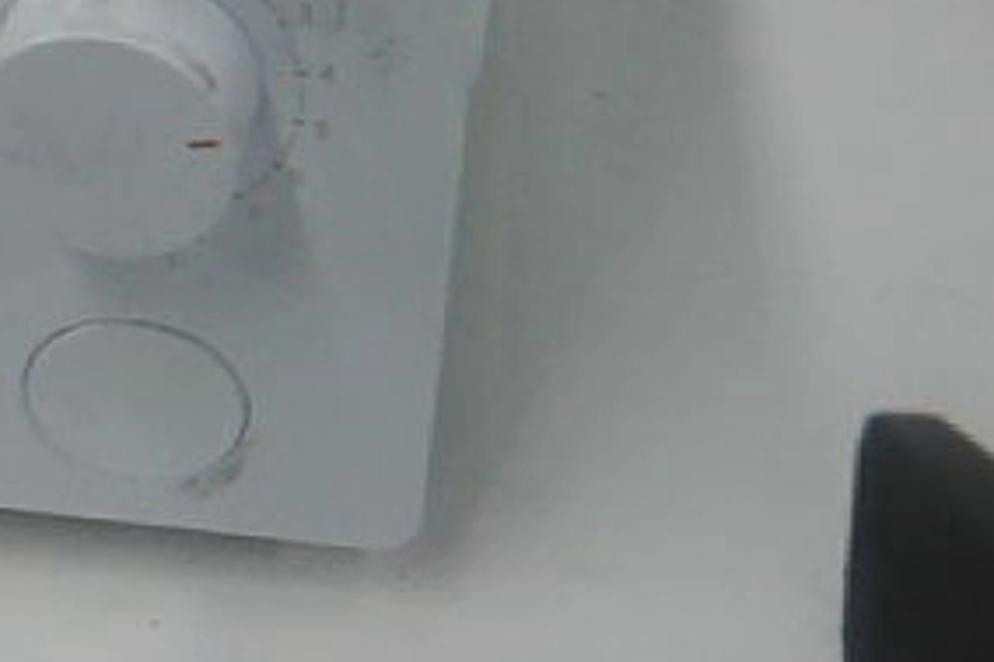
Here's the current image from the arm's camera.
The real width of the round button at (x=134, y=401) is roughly 1.4 in.
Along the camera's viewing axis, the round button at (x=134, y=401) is 11.0 in out.
